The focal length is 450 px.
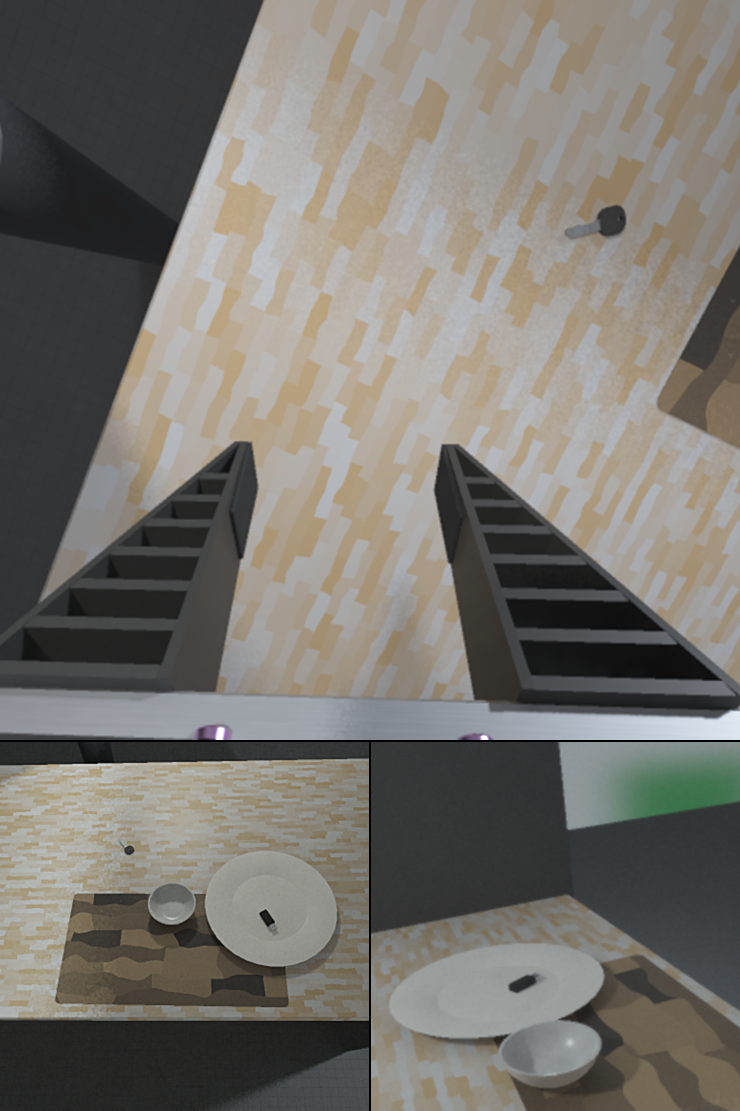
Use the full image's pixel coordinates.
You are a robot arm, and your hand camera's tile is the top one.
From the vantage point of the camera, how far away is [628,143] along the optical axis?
344 mm

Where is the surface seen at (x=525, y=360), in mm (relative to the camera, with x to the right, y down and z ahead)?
(118, -7, 357)

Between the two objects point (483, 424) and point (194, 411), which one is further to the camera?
point (483, 424)

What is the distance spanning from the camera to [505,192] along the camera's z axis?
329mm

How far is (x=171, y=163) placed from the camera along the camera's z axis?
82.2 cm

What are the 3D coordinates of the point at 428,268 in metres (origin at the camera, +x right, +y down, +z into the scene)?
(0.041, -0.073, 0.327)

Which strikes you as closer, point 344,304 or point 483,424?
point 344,304

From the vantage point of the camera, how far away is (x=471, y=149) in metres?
0.32

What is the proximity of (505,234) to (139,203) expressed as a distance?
1.426 feet

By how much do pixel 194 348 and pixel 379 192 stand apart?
6.48 inches

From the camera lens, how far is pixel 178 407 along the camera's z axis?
0.30 m

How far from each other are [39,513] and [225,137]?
947 mm

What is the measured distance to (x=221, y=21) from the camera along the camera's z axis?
801mm

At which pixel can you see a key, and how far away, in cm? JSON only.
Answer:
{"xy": [602, 224], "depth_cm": 34.7}

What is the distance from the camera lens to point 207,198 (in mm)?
285

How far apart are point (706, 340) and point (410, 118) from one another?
0.968 ft

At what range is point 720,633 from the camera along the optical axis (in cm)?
45.5
